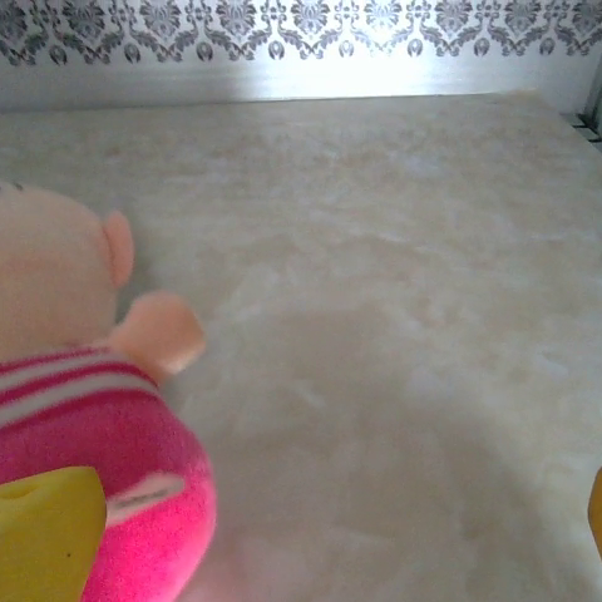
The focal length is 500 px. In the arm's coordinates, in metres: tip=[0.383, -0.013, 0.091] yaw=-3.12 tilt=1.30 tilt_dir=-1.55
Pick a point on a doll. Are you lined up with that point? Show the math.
Doll: pixel (47, 364)
Spot straight below the gripper: below the picture
Offset right in the picture ≈ -0.085 m
Offset up in the picture ≈ 0.047 m
Picture right, in the arm's axes = (cos(yaw), sin(yaw)) = (cos(-3.12), sin(-3.12)) = (-1.000, -0.022)
Picture up, in the arm's axes = (-sin(yaw), cos(yaw)) = (0.022, -1.000)
Move = offset right × picture right + offset up × picture up = -0.085 × (-1.000, -0.022) + 0.047 × (0.022, -1.000) = (0.086, -0.045) m
Target = tip + move = (0.383, -0.013) + (0.086, -0.045) = (0.469, -0.058) m
Length of the move = √(0.086² + (-0.045)²) = 0.097 m
Lined up (within 0.02 m)? 0.097 ≥ 0.02, so no
